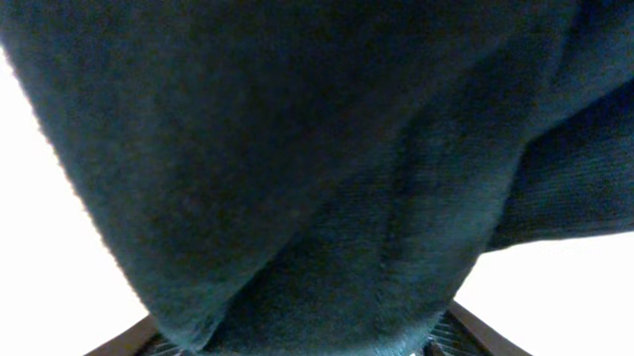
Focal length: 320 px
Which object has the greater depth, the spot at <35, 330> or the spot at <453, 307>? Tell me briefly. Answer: The spot at <35, 330> is the more distant one.
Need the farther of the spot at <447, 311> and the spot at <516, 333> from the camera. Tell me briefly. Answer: Farther: the spot at <516, 333>
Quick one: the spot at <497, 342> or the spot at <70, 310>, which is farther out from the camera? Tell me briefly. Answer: The spot at <70, 310>, by depth.
